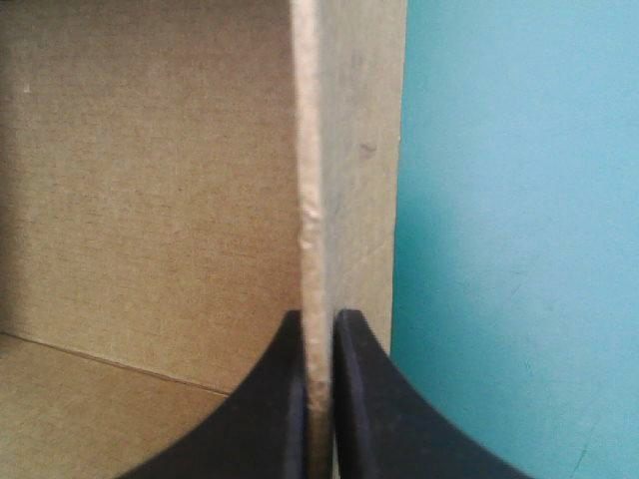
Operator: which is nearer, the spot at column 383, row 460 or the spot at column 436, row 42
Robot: The spot at column 383, row 460
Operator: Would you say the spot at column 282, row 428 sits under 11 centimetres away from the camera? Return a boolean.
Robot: True
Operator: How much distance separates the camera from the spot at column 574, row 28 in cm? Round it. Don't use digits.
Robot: Thirty-three centimetres
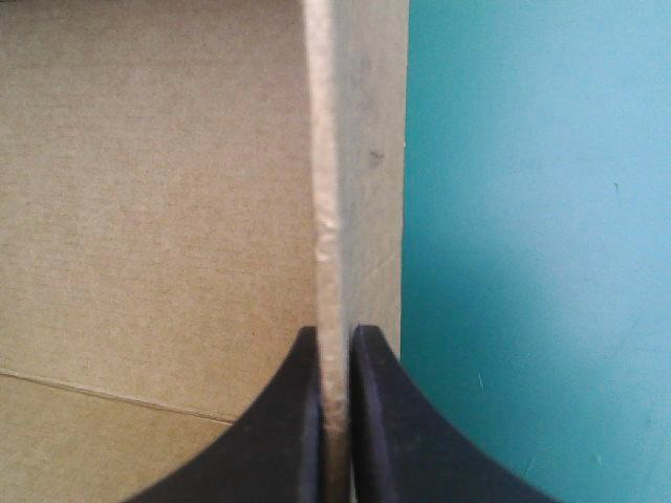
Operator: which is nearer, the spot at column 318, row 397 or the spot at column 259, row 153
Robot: The spot at column 318, row 397
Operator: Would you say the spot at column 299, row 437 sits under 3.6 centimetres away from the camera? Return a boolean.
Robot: False
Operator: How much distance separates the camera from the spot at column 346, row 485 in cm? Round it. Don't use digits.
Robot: Ten centimetres
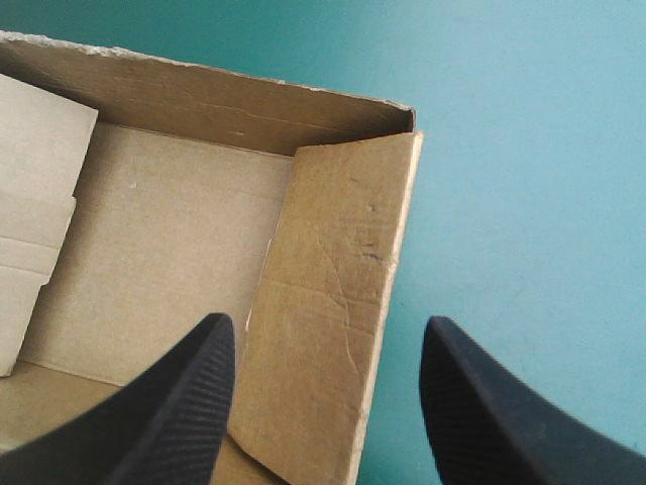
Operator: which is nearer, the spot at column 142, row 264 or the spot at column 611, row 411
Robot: The spot at column 611, row 411
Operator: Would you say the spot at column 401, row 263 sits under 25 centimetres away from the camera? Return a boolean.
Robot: False
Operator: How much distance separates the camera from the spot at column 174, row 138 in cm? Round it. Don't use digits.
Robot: Thirty-six centimetres
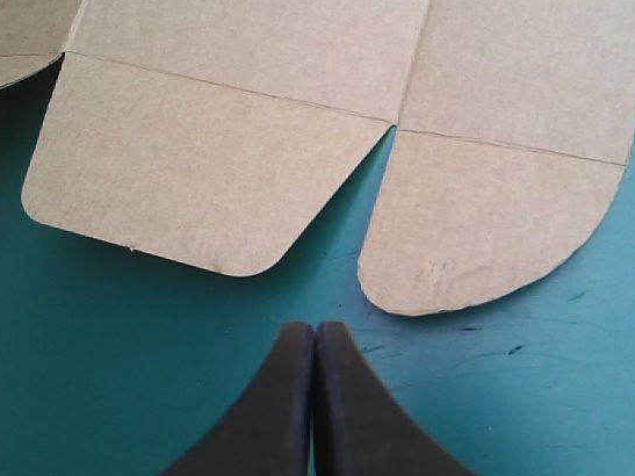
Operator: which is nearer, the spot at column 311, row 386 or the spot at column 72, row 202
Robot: The spot at column 311, row 386
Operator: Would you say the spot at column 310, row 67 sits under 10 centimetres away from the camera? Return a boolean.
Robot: False
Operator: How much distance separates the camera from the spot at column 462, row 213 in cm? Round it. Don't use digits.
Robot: Twenty-five centimetres
